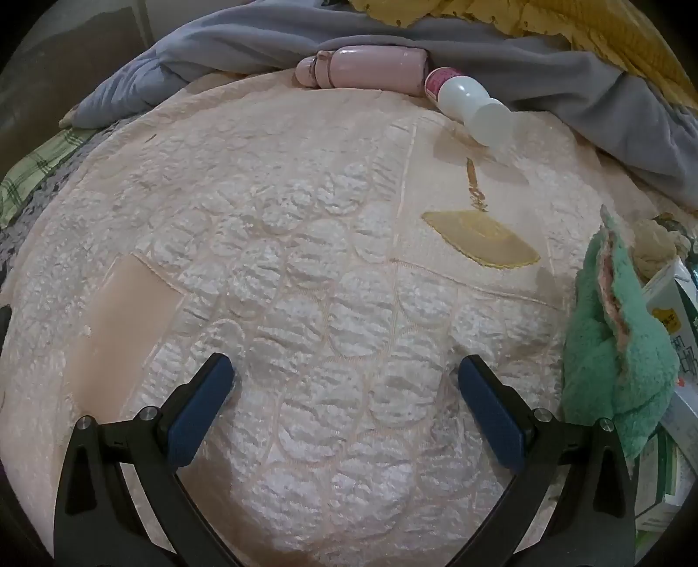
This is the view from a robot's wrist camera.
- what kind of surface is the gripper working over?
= It's over a quilted, shiny fabric cover that looks like a bedspread.
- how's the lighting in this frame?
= Dim and a bit uneven, darker at the corners
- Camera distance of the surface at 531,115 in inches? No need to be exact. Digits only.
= 7
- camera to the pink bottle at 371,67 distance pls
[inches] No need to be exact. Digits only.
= 9
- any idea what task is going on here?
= Not clear from one frame; the open, empty gripper is over the bedding, maybe about to pick up or tidy something.
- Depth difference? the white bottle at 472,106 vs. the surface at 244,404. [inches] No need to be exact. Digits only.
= 2
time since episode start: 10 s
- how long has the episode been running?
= 10 s
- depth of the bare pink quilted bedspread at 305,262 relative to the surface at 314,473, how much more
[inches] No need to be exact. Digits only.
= 2
